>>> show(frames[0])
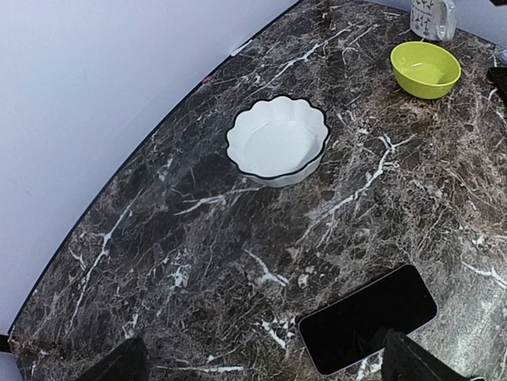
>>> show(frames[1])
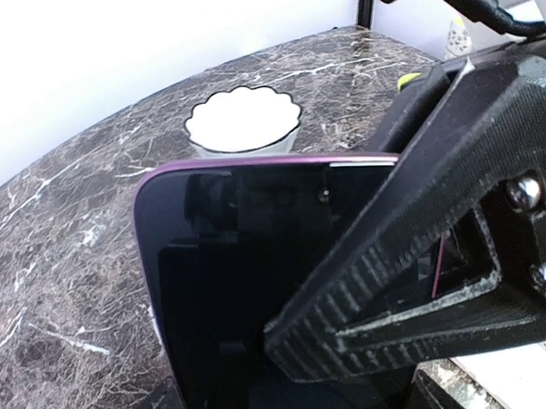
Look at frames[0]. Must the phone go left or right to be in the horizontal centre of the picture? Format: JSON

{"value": "left"}

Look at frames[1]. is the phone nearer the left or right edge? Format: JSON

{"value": "right"}

